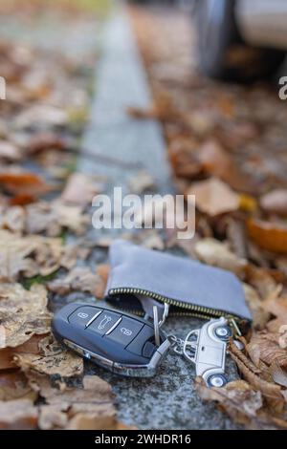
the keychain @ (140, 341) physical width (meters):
0.045
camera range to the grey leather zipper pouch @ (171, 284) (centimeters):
57.0
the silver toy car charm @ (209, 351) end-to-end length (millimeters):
43
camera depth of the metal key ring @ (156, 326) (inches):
19.8
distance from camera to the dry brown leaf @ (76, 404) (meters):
0.470
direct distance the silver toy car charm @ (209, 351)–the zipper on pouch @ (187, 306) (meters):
0.049
